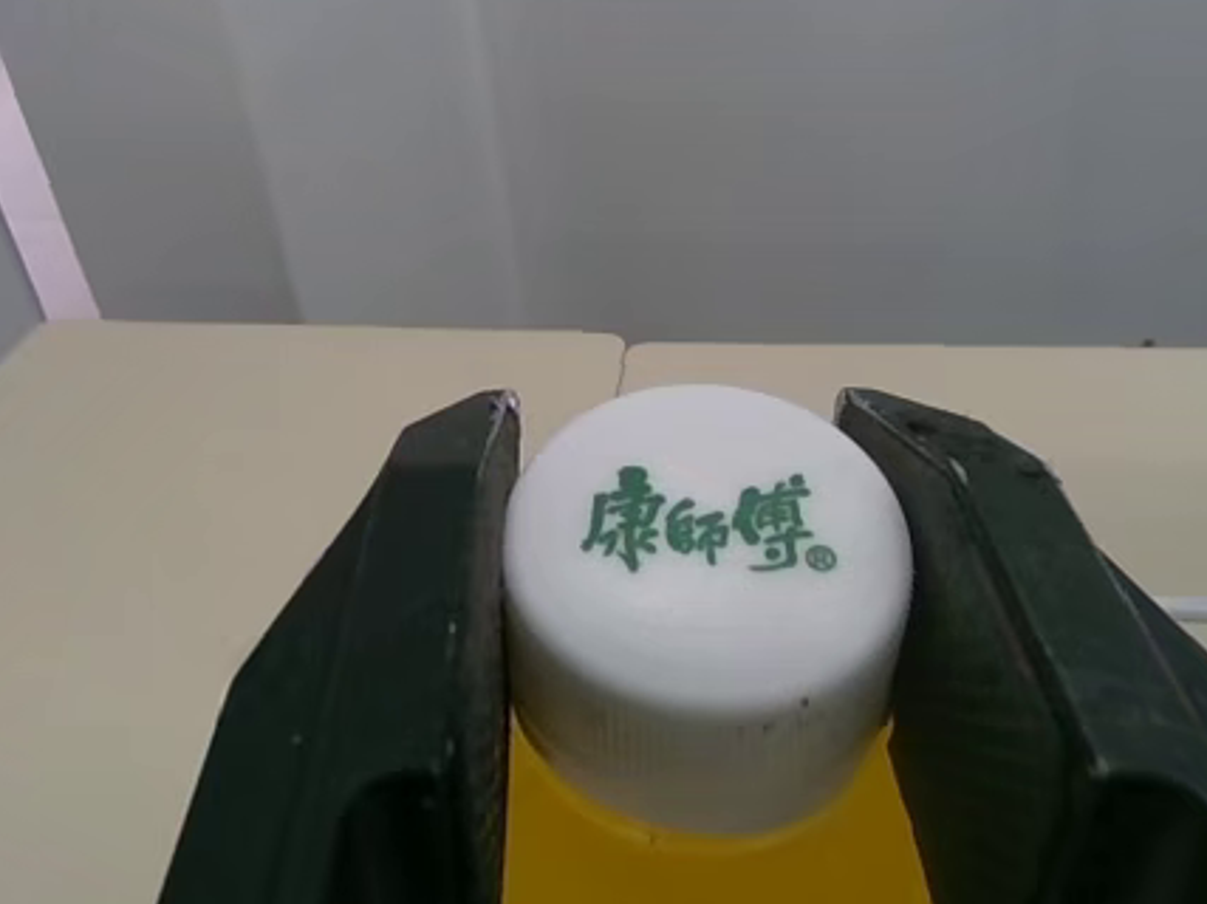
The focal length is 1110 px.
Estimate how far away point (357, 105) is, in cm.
79.4
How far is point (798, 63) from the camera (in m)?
0.791
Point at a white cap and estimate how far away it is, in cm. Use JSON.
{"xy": [705, 566], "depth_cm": 7.6}
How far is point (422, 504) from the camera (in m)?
0.073
